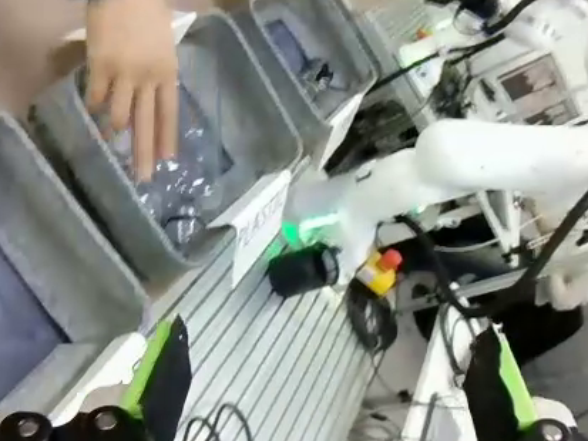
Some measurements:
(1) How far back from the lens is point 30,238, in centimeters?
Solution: 43.6 centimetres.
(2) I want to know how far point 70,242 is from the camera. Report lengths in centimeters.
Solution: 42.3 centimetres.
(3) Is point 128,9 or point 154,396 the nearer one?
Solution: Point 154,396.
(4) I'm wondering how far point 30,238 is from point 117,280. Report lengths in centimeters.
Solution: 9.9 centimetres.
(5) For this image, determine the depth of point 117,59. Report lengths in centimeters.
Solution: 46.5 centimetres.
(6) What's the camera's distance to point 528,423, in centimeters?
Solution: 9.9 centimetres.
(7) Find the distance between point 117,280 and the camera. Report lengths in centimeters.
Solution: 42.6 centimetres.
